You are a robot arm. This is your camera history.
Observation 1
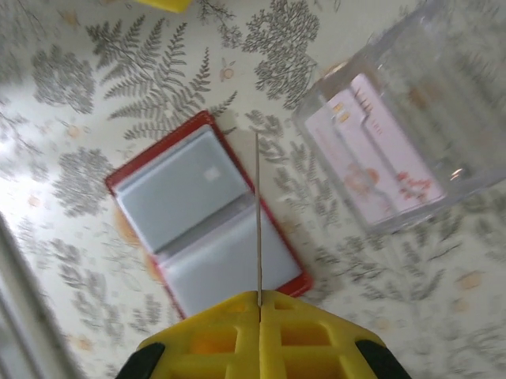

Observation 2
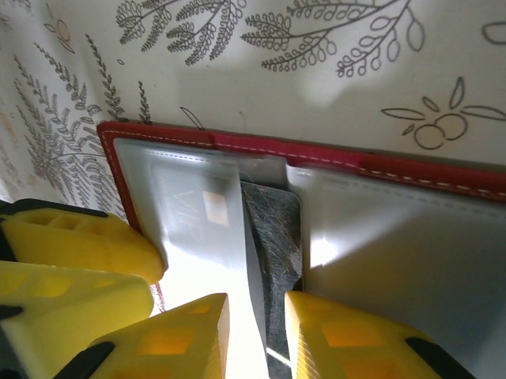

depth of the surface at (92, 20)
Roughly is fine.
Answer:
That's 101 mm.
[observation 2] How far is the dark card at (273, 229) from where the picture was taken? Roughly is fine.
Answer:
I'd say 87 mm.
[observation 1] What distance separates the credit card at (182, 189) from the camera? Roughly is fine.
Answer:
It's 239 mm away.
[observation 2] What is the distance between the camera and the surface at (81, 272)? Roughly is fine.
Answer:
I'd estimate 102 mm.
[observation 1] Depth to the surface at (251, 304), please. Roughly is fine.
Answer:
80 mm, roughly.
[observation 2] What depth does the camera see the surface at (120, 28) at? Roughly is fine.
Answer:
That's 95 mm.
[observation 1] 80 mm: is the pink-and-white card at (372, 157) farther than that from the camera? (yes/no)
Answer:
Yes.
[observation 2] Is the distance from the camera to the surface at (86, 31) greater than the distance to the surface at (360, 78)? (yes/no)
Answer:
Yes.
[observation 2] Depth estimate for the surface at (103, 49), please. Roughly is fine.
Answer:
The surface at (103, 49) sits about 105 mm away.
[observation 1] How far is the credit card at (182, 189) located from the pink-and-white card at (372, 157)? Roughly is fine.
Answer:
139 mm or so.
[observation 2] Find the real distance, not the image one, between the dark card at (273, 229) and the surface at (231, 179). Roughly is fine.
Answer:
roughly 18 mm
